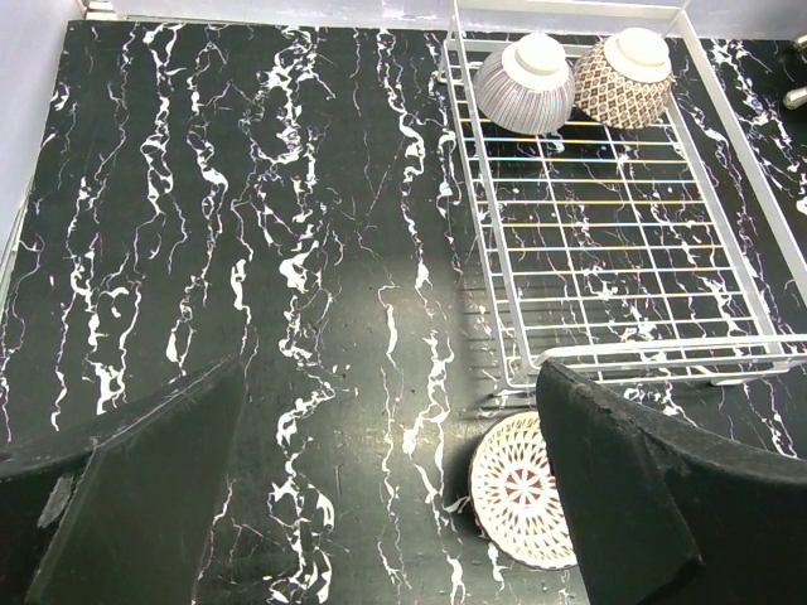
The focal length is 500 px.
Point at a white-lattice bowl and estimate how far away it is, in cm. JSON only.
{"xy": [515, 485], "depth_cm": 41.0}
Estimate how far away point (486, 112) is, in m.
0.523
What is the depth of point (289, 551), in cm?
38.6
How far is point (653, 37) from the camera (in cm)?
51.2
